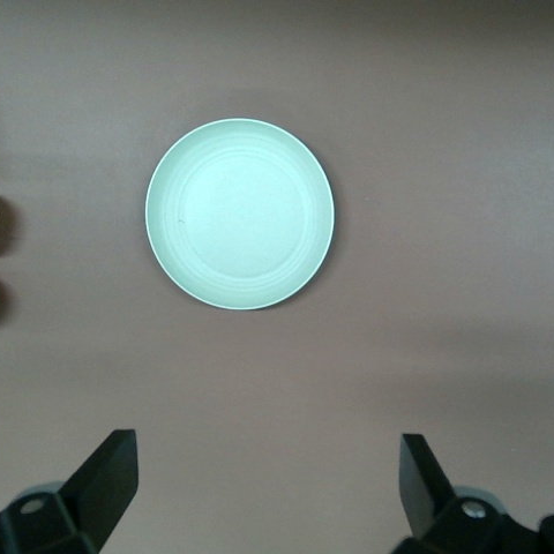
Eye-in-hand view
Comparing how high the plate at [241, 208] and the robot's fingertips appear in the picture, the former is higher.
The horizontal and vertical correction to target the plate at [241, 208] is 5.9 cm to the left and 10.1 cm up.
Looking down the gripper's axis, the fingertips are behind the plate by 39.8 cm.
